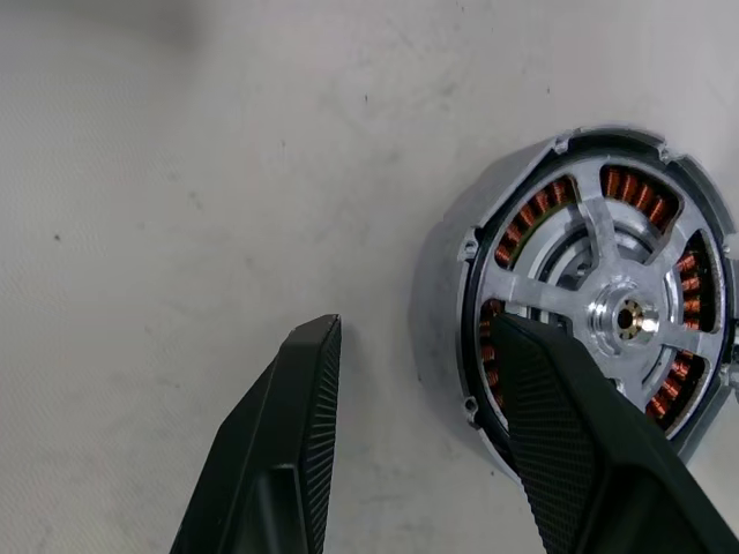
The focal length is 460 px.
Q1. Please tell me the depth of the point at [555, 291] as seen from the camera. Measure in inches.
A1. 4.0 inches

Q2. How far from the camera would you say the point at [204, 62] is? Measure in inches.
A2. 4.0 inches

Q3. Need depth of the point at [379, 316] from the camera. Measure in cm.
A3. 11.5 centimeters

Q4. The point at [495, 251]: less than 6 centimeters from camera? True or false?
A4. False

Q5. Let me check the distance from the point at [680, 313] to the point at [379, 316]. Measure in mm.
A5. 76 millimeters

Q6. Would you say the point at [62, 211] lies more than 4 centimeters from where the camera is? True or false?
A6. True

